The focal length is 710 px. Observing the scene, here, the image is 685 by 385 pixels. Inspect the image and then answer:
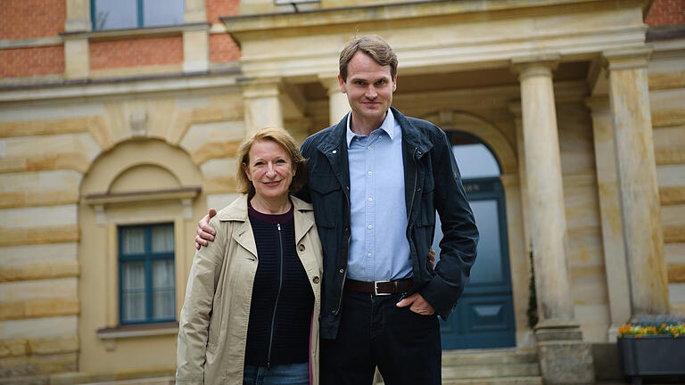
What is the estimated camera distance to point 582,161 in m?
11.7

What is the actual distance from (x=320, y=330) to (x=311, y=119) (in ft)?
31.1

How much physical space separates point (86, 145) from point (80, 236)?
1533mm

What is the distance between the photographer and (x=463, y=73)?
1152 centimetres

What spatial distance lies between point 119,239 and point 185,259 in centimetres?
128

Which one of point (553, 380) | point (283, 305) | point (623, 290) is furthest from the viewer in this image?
point (623, 290)

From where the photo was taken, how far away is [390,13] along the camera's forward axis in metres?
9.66

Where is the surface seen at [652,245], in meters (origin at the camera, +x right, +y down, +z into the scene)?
(3.98, 0.68, 9.06)

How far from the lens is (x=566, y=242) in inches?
367

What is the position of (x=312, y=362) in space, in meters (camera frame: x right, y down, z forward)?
(-0.13, 0.74, 3.07)

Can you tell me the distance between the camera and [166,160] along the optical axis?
11.9 meters

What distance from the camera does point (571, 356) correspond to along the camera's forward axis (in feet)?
29.4

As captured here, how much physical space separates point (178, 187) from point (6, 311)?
341 centimetres

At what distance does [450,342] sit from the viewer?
11.9 m

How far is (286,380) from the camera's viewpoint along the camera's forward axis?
310 cm

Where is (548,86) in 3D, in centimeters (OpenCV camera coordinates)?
(280, -144, 962)

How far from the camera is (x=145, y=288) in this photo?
39.0 ft

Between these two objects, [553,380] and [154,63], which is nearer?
[553,380]

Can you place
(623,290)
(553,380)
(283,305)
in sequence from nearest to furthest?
(283,305), (553,380), (623,290)

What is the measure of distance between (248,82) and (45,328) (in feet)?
17.6

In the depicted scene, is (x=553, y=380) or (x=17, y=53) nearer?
(x=553, y=380)

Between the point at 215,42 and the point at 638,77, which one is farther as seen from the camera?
the point at 215,42

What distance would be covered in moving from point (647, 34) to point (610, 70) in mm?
2131
